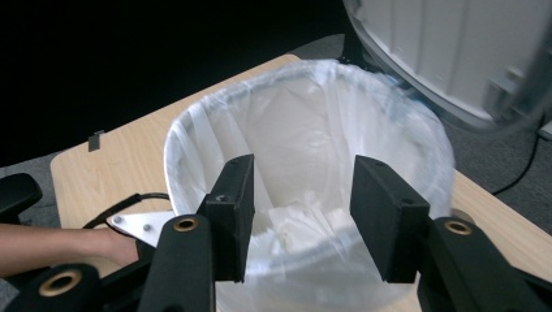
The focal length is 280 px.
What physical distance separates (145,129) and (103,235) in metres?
0.295

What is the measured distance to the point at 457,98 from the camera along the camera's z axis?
0.654ft

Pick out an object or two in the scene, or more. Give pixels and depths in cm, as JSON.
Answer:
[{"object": "bag", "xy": [293, 122], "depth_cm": 34.0}]

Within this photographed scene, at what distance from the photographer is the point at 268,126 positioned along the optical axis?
0.328 meters

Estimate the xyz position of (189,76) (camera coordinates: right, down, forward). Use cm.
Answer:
(-42.2, -39.2, 138.5)

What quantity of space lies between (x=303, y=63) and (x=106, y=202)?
1.382 feet

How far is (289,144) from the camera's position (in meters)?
0.369

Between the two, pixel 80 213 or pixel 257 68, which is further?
pixel 257 68

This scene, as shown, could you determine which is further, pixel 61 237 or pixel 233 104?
pixel 61 237

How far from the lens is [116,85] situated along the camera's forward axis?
120.0cm

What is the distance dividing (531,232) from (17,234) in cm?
70.2

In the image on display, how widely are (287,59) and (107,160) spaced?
483 millimetres

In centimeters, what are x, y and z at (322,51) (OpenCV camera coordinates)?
(31.6, -71.0, 191.6)

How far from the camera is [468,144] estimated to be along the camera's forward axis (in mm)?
1381

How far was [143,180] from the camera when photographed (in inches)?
20.35

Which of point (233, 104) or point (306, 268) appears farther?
point (233, 104)

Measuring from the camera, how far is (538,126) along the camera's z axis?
1.418 metres

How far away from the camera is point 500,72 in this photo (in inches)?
5.96
